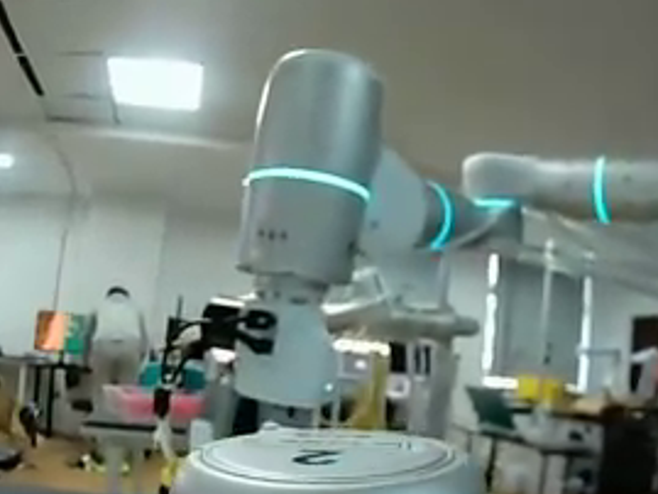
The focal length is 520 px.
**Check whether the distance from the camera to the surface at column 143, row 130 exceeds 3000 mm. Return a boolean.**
true

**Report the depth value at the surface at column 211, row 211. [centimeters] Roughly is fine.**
482 cm

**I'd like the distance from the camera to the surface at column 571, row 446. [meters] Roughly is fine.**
1.90 m

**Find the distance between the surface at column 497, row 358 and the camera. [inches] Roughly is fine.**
183 in

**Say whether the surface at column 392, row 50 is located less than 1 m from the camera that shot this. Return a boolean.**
false

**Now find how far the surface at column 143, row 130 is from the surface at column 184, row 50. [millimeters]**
1189 mm

